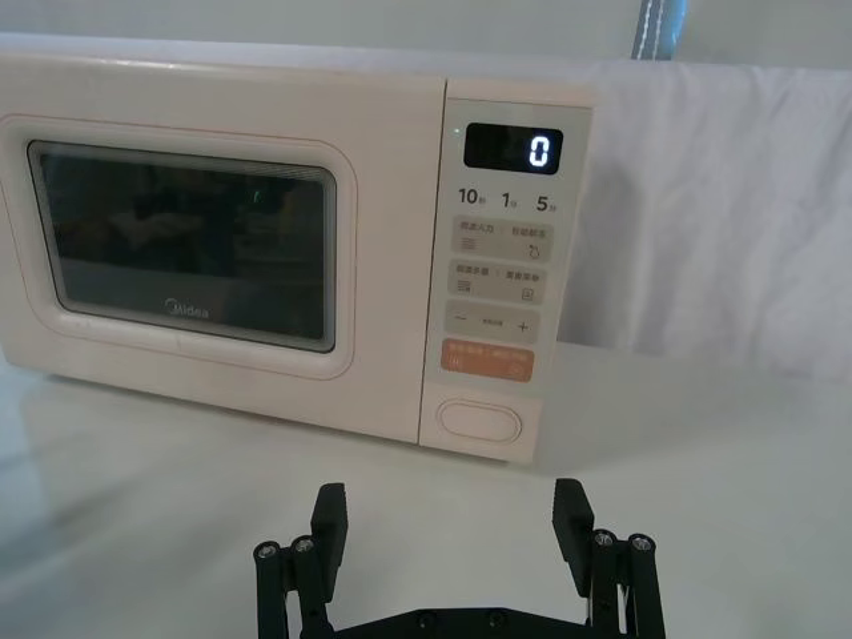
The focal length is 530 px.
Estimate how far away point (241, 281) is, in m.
0.361
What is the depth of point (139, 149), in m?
0.333
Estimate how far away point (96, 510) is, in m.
0.310
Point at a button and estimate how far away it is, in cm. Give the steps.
Position in the image: (466, 418)
Opposite edges: (437, 413), (521, 428)
Apparent span = √((521 - 437)² + (428 - 413)²) = 85 px
True span ≈ 5.7 cm
Depth = focal length × true span / apparent span = 530 × 5.7 / 85 = 35.5 cm
